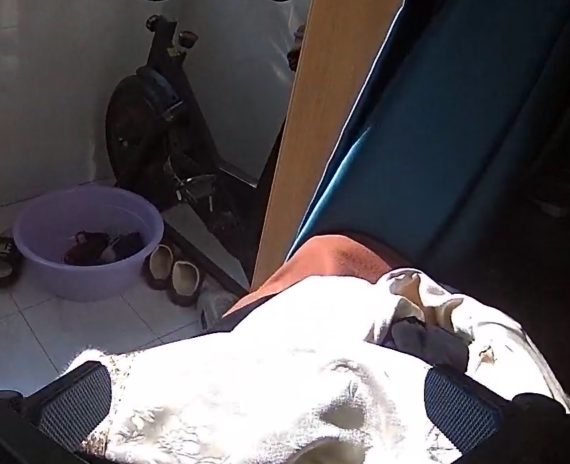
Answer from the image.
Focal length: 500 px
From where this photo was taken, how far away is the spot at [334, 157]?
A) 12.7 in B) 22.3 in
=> B
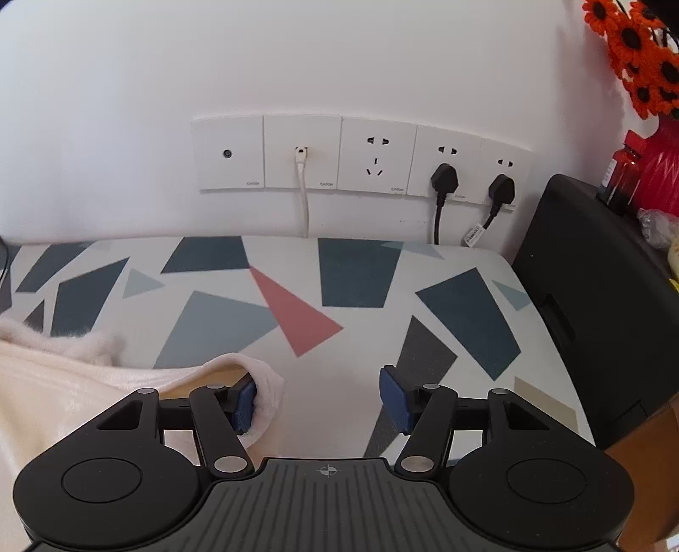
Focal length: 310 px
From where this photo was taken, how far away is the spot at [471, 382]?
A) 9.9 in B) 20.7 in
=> A
